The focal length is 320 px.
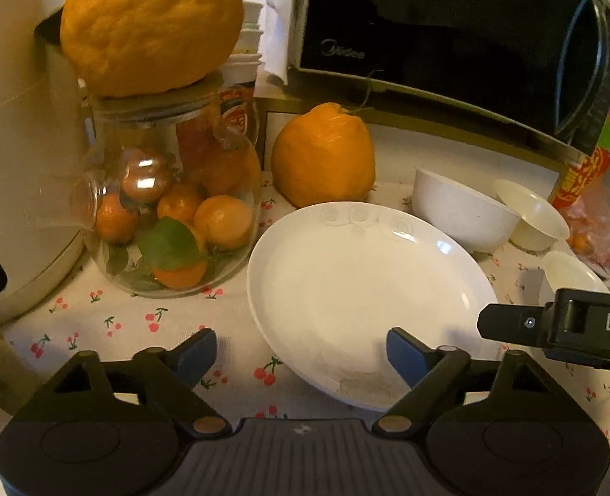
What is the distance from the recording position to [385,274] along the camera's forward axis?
24.1 cm

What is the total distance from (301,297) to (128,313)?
116 mm

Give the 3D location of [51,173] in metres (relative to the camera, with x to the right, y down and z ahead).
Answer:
(-0.161, -0.050, 0.149)

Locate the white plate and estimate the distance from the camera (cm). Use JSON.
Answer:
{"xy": [367, 285], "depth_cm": 23.0}

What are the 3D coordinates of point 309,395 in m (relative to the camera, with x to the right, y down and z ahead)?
(0.002, 0.079, 0.157)

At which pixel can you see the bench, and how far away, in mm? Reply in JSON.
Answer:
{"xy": [143, 323], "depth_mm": 174}

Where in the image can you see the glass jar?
(168, 208)

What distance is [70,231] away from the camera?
179 millimetres

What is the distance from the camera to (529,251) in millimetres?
307

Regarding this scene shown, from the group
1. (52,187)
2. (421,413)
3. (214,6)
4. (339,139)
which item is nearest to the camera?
(421,413)

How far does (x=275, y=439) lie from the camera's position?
0.177 ft

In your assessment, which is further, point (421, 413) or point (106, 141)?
point (106, 141)

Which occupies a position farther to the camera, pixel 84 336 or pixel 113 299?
pixel 113 299

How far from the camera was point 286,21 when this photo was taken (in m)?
0.238

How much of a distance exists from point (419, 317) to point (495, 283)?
103mm

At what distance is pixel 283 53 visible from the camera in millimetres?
259

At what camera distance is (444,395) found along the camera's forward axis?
70 millimetres

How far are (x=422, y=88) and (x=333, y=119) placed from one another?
108 mm

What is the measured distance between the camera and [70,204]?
13.9cm

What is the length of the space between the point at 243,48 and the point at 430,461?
280 mm
